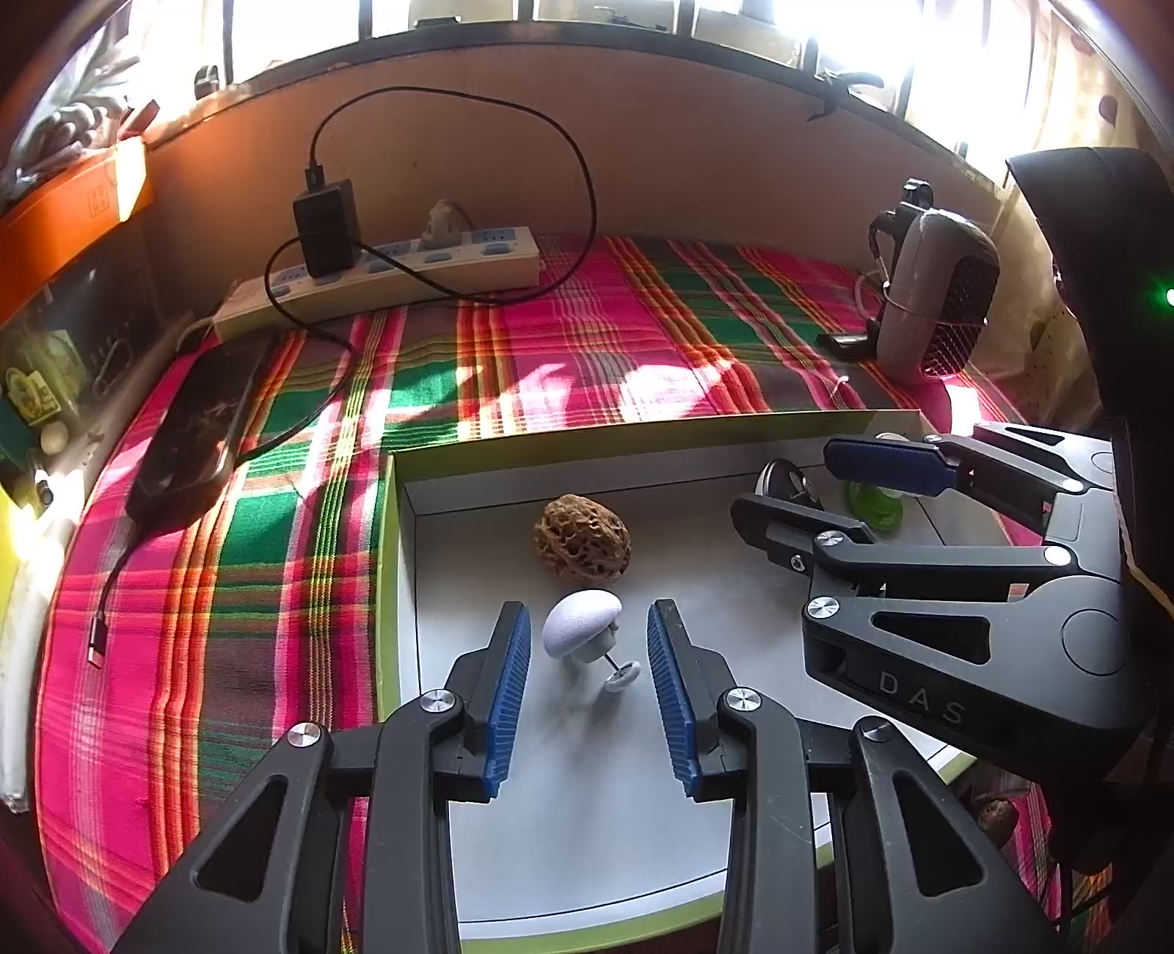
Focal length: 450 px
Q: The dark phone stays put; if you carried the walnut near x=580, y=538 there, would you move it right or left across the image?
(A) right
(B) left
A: (B)
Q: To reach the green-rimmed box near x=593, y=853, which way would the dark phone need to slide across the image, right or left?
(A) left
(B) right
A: (B)
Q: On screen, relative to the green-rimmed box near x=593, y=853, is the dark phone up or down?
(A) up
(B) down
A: (A)
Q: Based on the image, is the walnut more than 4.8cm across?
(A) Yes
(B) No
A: (B)
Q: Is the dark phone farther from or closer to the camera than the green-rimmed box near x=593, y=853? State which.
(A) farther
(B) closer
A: (A)
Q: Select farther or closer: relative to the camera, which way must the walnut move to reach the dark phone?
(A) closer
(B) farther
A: (B)
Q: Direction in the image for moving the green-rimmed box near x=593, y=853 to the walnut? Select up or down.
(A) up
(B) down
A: (A)
